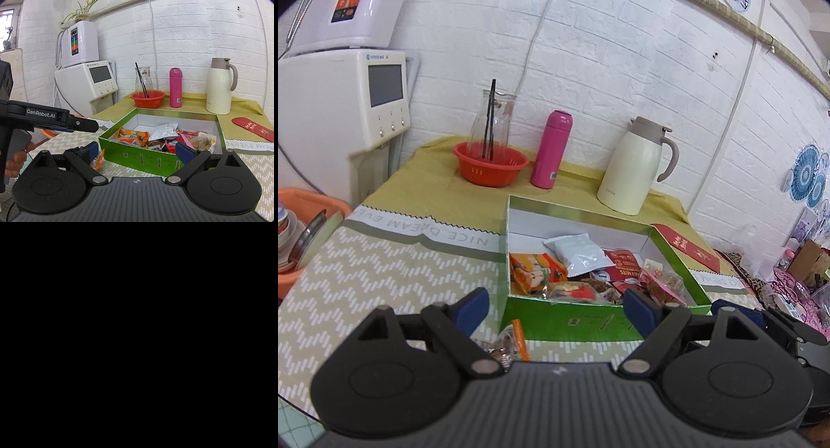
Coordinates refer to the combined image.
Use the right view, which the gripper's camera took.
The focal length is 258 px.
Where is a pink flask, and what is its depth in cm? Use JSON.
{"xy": [551, 150], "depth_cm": 61.1}
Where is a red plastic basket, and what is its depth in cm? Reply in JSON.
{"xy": [491, 169], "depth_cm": 52.0}
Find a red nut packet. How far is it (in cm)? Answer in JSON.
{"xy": [624, 268], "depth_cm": 41.8}
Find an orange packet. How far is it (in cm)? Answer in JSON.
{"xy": [537, 271], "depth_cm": 30.3}
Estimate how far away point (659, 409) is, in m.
0.04
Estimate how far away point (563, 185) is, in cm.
71.5
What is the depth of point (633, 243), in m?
0.49
